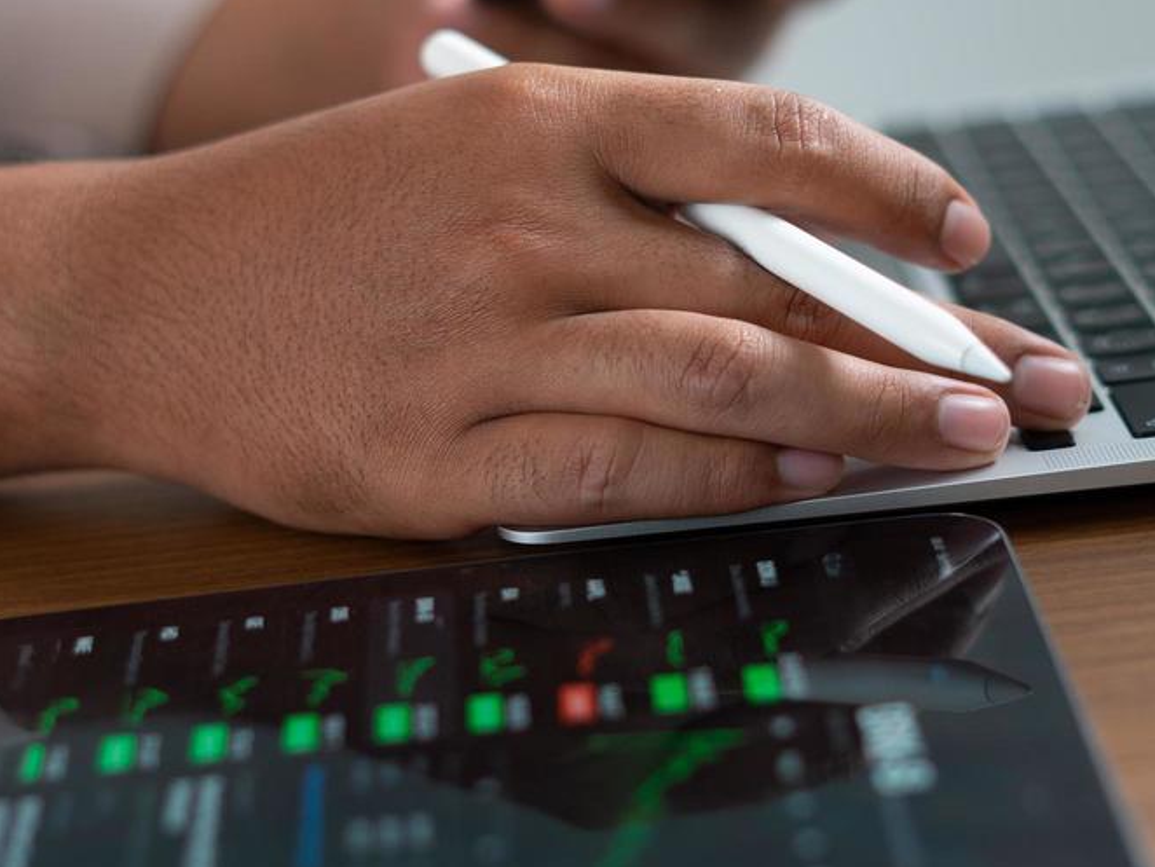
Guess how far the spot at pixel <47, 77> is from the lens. Around 71.3 centimeters.
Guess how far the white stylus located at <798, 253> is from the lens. Around 44.3 centimeters.
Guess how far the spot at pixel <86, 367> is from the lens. Around 48.1 centimeters.
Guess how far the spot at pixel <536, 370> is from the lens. Around 44.8 centimeters.
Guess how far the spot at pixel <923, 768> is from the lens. Around 38.0 centimeters.
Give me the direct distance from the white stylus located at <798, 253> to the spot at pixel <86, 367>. Estimated: 12.7 centimeters.
